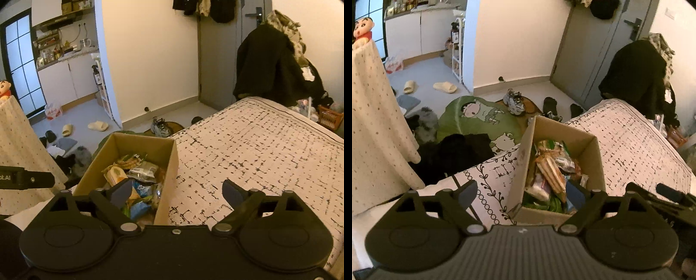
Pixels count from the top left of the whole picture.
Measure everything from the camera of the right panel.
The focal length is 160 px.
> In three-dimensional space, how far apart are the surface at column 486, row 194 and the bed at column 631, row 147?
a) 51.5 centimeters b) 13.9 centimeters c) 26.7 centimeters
a
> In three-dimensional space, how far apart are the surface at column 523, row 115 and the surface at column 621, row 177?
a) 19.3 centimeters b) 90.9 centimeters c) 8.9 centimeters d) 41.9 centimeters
b
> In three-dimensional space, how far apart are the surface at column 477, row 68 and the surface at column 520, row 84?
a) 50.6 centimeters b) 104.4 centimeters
a
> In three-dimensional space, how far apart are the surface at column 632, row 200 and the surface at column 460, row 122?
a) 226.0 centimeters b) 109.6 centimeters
b
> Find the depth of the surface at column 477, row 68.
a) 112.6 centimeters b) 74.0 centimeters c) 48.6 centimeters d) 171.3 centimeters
a
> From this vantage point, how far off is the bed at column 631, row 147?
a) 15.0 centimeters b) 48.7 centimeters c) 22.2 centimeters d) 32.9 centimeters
b
